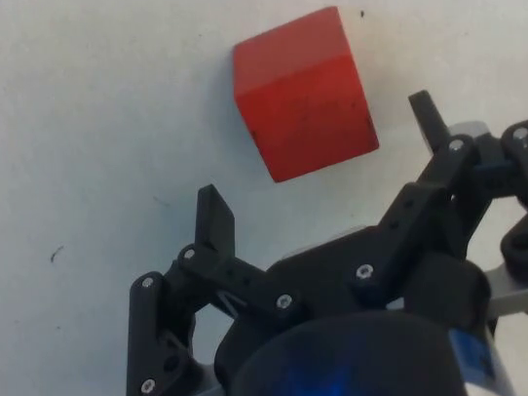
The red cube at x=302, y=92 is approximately fifty millimetres in width.
